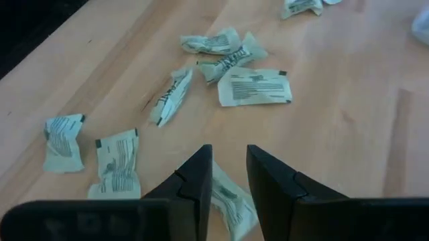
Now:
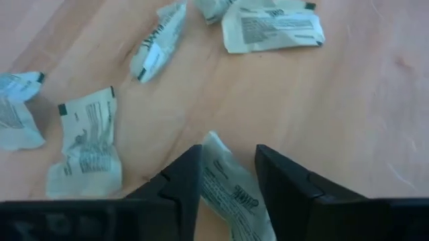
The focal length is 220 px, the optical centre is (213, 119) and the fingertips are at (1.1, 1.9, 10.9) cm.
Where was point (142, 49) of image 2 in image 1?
[160, 103]
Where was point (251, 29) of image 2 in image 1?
[238, 90]
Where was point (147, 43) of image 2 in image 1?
[163, 98]
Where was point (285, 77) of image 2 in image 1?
[262, 125]
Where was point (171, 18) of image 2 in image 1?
[181, 80]
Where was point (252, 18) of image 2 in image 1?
[239, 82]
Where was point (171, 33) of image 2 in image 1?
[181, 91]
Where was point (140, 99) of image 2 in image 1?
[156, 138]
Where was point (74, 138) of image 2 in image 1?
[106, 165]
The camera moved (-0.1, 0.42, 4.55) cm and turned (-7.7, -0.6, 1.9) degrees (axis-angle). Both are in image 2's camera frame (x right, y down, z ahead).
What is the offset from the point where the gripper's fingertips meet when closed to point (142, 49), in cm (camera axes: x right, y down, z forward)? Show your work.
Match in image 1: (160, 103)
Lens distortion: small
With the camera's turn undone = (160, 103) rotated by (7.7, 0.6, -1.9) degrees = (160, 75)
Parallax in y = 75 - 49 = 26 px
Pixels from centre = 75 - 119 = -44 px
Depth = (focal length · move down - pixels from centre · move ahead) / parallax = (220 · 0.42 - (-44) · 4.55) / 26 = (92.4 - (-200.2)) / 26 = 292.6 / 26 = 11.3 cm
Right of the camera = (x - centre x) · depth / focal length = (142 - 213) · 11.3 / 220 = -3.6 cm
Down from the camera = (y - centre y) · depth / focal length = (49 - 119) · 11.3 / 220 = -3.6 cm
Offset = (right, down, depth) - fingertips = (-3.6, -3.6, 11.3) - (1.1, 1.9, 10.9) = (-4.7, -5.5, 0.4) cm
Would the fingertips close on that exact spot? no
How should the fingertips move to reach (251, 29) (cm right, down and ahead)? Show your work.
Match in image 1: (238, 90)
Lens distortion: small
With the camera's turn undone = (238, 90) rotated by (7.7, 0.6, -1.9) degrees = (240, 58)
Parallax in y = 58 - 29 = 29 px
Pixels from centre = 58 - 119 = -61 px
Depth = (focal length · move down - pixels from centre · move ahead) / parallax = (220 · 0.42 - (-61) · 4.55) / 29 = (92.4 - (-277.55)) / 29 = 369.95 / 29 = 12.8 cm
Right of the camera = (x - centre x) · depth / focal length = (251 - 213) · 12.8 / 220 = 2.2 cm
Down from the camera = (y - centre y) · depth / focal length = (29 - 119) · 12.8 / 220 = -5.2 cm
Offset = (right, down, depth) - fingertips = (2.2, -5.2, 12.8) - (1.1, 1.9, 10.9) = (1.1, -7.1, 1.9) cm
Would the fingertips close on that exact spot? no
